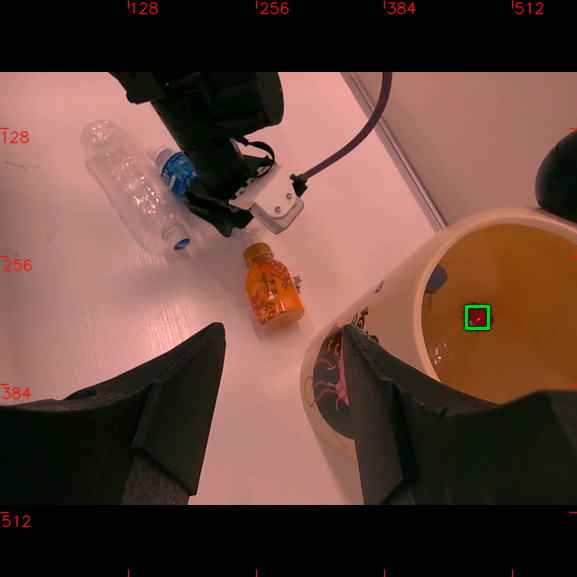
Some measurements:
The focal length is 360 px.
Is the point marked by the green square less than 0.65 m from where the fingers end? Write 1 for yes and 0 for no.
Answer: 1
